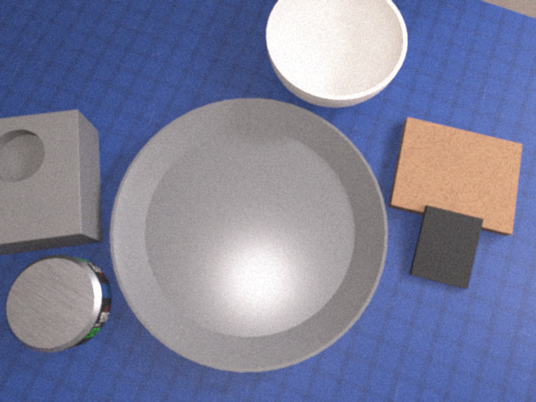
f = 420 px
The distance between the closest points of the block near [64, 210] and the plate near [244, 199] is 1.4 cm.
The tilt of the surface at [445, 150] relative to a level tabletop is 0 degrees.
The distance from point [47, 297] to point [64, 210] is 7.8 cm.
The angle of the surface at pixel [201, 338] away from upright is 59 degrees.
